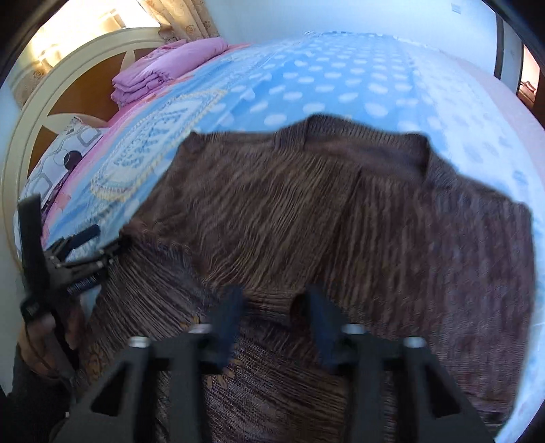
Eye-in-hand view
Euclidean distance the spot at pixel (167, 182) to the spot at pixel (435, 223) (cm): 25
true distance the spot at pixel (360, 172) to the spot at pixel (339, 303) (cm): 10
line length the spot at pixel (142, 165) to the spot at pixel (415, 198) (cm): 34
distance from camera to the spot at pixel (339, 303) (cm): 10
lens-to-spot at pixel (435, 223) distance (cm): 11
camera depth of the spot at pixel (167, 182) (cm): 20
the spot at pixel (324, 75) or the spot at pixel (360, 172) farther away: spot at pixel (324, 75)
